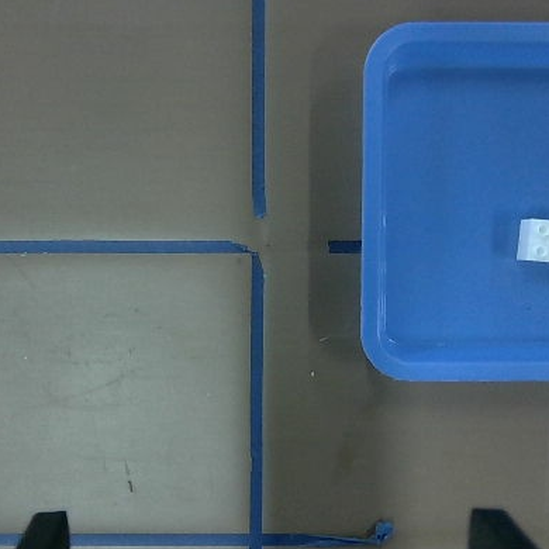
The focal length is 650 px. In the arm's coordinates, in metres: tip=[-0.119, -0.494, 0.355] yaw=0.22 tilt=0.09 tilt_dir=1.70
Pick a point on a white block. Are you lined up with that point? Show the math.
White block: at (545, 238)
Where the gripper would land: (238, 345)
Error right in the picture: about 0.234 m
Error up in the picture: about 0.079 m
Picture right, in the arm's axes = (cos(yaw), sin(yaw)) = (cos(0.22), sin(0.22)) = (0.976, 0.218)
Picture up, in the arm's axes = (-sin(yaw), cos(yaw)) = (-0.218, 0.976)
Move = error right * picture right + error up * picture up = 0.234 * (0.976, 0.218) + 0.079 * (-0.218, 0.976) = (0.211, 0.128) m
New position = tip + move = (-0.119, -0.494) + (0.211, 0.128) = (0.092, -0.366) m
Length of the move = sqrt(0.211^2 + 0.128^2) = 0.247 m
Lined up (within 0.02 m)? 0.247 >= 0.02, so no
